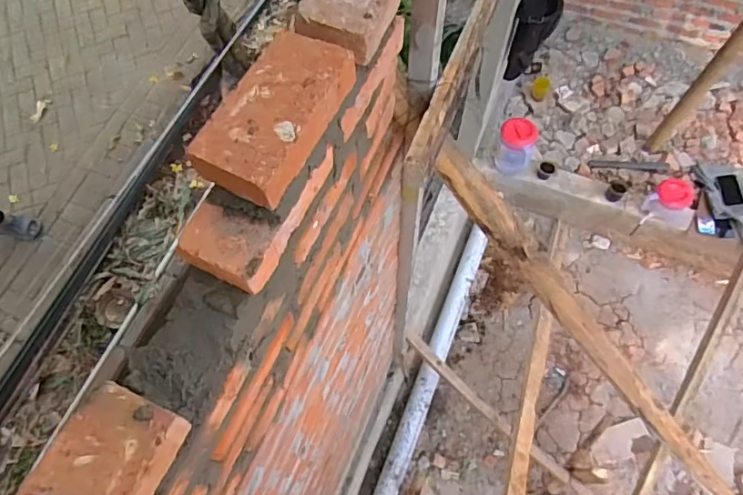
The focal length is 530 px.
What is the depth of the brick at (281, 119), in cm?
46.5
